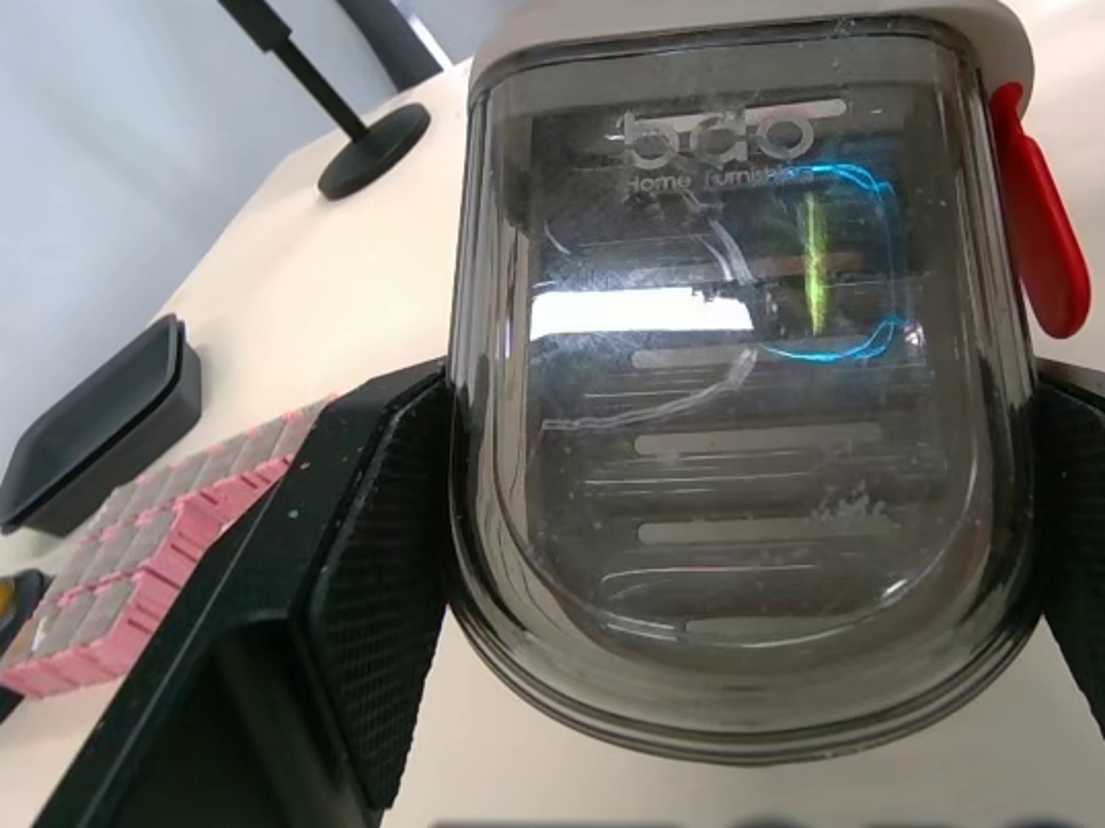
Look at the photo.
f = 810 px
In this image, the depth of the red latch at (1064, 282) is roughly 4 in.
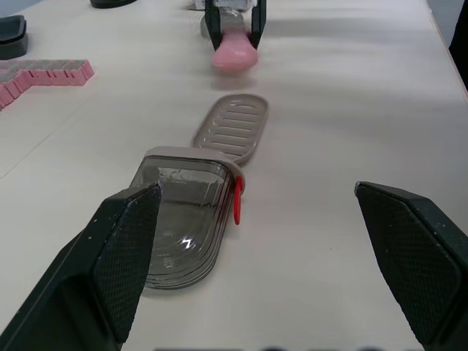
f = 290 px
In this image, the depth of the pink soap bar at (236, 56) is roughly 12 in.
